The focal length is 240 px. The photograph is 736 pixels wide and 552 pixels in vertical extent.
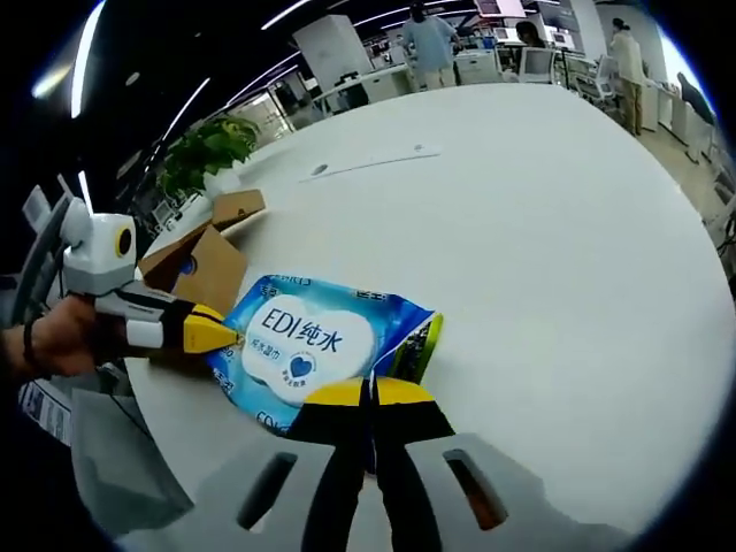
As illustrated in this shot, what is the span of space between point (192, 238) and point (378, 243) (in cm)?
28.2

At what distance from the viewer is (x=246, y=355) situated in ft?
0.522

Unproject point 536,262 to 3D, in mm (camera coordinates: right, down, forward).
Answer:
(143, -9, 171)

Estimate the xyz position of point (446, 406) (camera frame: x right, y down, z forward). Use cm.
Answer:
(5.1, 8.8, 13.6)

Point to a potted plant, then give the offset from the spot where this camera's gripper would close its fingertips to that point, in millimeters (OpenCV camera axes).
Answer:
[201,150], offset (-505, -418, 396)

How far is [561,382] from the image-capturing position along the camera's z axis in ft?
0.362

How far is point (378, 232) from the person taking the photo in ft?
0.882

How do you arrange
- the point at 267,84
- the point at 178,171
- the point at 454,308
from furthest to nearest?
the point at 267,84
the point at 178,171
the point at 454,308

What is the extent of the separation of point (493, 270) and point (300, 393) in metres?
0.172

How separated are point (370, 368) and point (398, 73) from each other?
3.200 m

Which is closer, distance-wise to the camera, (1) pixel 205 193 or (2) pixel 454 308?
(2) pixel 454 308

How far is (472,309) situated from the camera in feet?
0.566

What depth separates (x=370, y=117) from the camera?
63.2 centimetres

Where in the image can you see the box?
(205, 262)

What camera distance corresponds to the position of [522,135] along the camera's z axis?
0.987 feet

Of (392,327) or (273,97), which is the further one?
(273,97)

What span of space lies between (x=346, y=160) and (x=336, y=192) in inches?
4.89

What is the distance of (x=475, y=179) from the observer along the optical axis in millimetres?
267

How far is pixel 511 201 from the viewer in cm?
22.4
